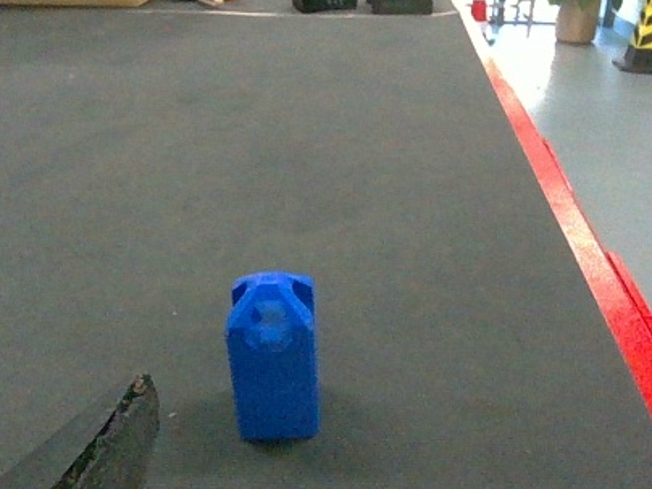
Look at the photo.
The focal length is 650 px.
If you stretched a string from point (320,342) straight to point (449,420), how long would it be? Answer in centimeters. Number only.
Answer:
10.7
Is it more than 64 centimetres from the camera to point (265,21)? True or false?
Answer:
True
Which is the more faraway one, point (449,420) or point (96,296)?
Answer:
point (96,296)
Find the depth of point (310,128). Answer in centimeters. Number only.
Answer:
82.1
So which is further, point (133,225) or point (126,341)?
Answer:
point (133,225)
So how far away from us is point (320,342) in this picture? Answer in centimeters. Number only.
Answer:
44.1
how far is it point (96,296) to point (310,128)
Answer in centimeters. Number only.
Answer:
40.4
